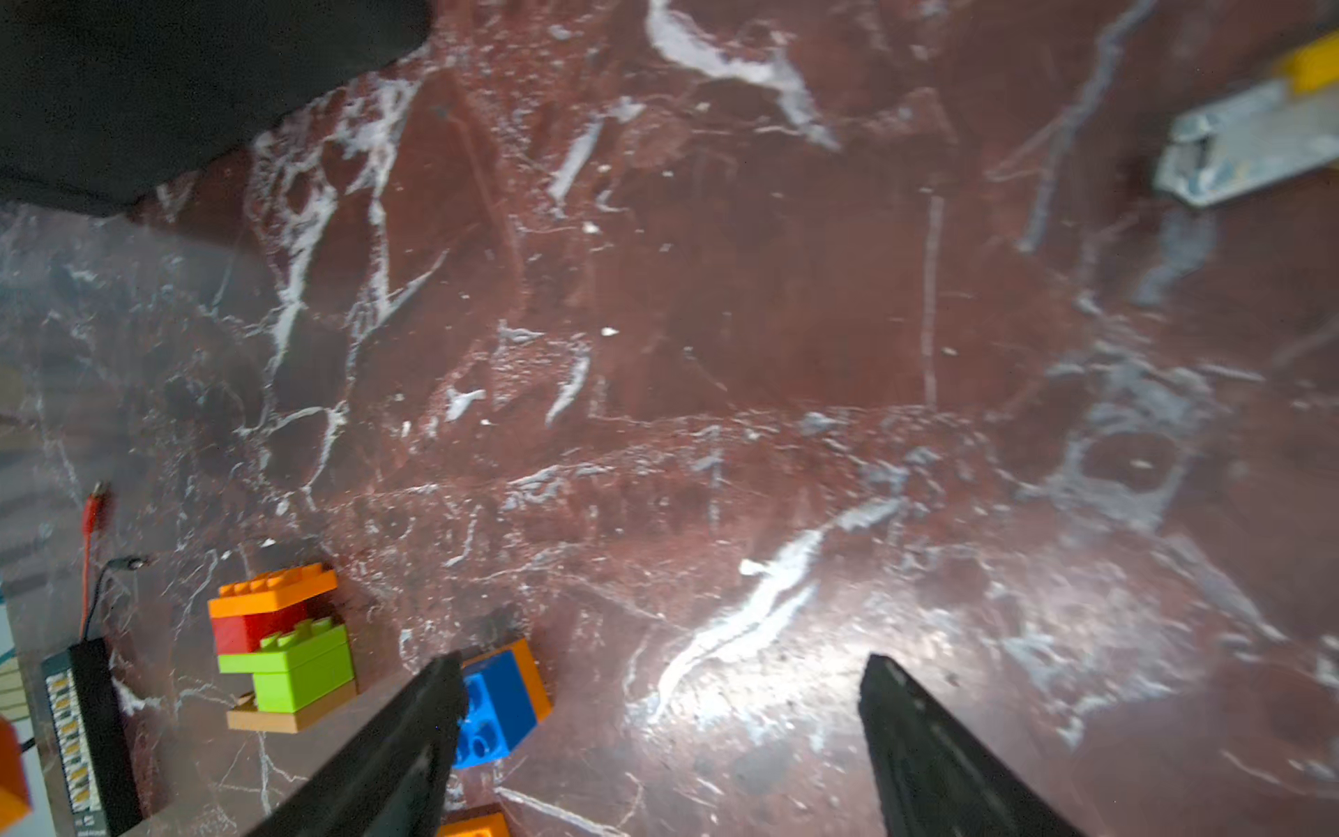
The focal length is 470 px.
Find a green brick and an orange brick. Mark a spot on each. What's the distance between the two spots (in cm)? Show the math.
Green brick: at (286, 652), depth ≈ 23.8 cm
Orange brick: at (272, 591), depth ≈ 24.2 cm
Offset in the image plane ≈ 3.0 cm
Depth offset = 24.2 − 23.8 = 0.4 cm
Distance = √(offset in the image plane² + depth offset²) = √(3.0² + 0.4²) = 3.0 cm
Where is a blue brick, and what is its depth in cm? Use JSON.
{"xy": [499, 722], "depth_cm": 18.7}
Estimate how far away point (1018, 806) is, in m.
0.060
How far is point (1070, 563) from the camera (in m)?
0.136
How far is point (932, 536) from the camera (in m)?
0.149
